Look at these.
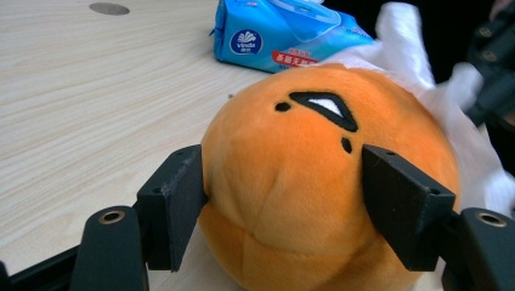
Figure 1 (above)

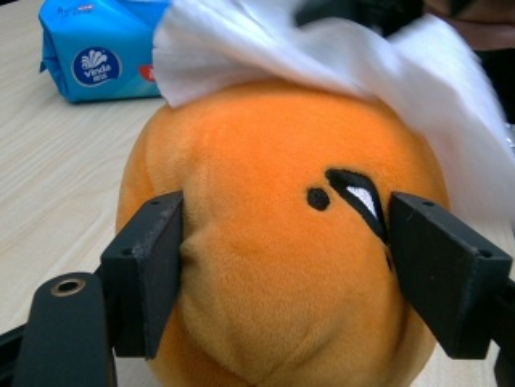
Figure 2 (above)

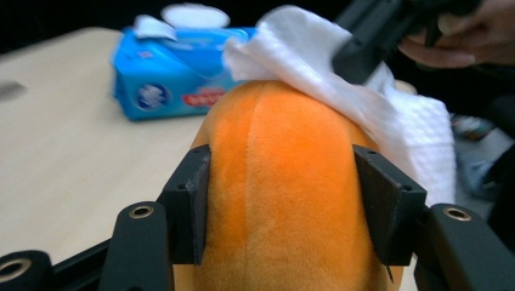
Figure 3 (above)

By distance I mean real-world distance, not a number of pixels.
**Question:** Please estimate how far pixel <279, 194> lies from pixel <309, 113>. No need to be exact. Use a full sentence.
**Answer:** The distance of pixel <279, 194> from pixel <309, 113> is about 3 centimetres.

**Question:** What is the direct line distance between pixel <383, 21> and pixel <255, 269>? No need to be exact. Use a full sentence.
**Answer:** The actual distance between pixel <383, 21> and pixel <255, 269> is close to 11 centimetres.

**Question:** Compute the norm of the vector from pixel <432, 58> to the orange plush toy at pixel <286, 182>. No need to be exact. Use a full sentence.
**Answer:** Measured in 3D, the distance from pixel <432, 58> to the orange plush toy at pixel <286, 182> is 16 centimetres.

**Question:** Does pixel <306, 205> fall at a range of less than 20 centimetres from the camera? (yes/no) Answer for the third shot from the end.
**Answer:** Yes.

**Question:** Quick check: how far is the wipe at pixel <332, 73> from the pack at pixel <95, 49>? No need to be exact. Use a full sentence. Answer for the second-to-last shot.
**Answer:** The real-world distance between the wipe at pixel <332, 73> and the pack at pixel <95, 49> is approximately 22 centimetres.

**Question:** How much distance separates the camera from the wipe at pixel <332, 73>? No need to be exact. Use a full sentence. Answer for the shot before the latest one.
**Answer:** The camera sees the wipe at pixel <332, 73> at a depth of 11 centimetres.

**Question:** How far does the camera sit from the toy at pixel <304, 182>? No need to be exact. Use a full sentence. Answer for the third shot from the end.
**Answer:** The estimated depth of the toy at pixel <304, 182> from the camera is 8 centimetres.

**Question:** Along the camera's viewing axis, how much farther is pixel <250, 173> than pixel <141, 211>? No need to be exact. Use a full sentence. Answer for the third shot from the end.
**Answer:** Subtracting the depth of pixel <141, 211> from that of pixel <250, 173> gives 2 centimetres.

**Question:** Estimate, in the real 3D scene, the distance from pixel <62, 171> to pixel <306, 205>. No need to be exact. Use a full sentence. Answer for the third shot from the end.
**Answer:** Pixel <306, 205> lies at a distance from pixel <62, 171> of about 15 centimetres.

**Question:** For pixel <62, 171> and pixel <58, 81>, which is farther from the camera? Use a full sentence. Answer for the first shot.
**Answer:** Out of pixel <62, 171> and pixel <58, 81>, the one further from the camera is pixel <58, 81>.

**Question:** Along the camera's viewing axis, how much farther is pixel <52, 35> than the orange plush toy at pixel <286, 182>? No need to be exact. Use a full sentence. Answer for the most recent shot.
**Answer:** The depth offset of pixel <52, 35> relative to the orange plush toy at pixel <286, 182> is 114 centimetres.

